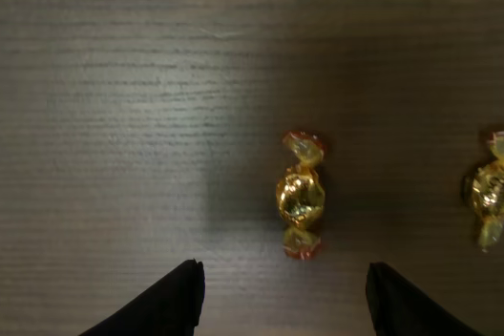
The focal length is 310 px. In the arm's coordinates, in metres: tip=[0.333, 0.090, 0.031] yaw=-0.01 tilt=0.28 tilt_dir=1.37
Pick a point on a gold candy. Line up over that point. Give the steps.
Gold candy: at (301, 195)
Spot straight below the gripper: (286, 222)
Offset right in the picture ≈ 0.006 m
Offset up in the picture ≈ 0.013 m
Picture right, in the arm's axes = (cos(yaw), sin(yaw)) = (cos(-0.01), sin(-0.01)) = (1.000, -0.010)
Picture up, in the arm's axes = (-sin(yaw), cos(yaw)) = (0.010, 1.000)
Move = offset right · picture right + offset up · picture up = 0.006 · (1.000, -0.010) + 0.013 · (0.010, 1.000) = (0.006, 0.013) m
Goal = tip + move = (0.333, 0.090) + (0.006, 0.013) = (0.339, 0.103) m
Length of the move = √(0.006² + 0.013²) = 0.014 m
Lined up before moving (within 0.02 m)? 0.014 < 0.02, so yes
